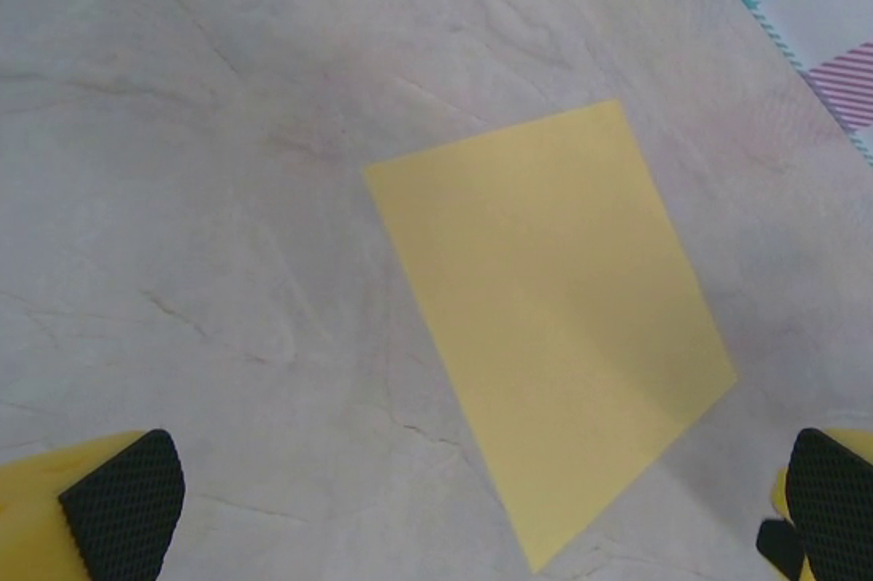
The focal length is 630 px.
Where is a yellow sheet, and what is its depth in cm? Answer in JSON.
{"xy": [557, 292], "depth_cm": 32.7}
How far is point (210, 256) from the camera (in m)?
0.232
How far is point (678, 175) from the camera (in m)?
0.419
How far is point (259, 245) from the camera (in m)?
0.244
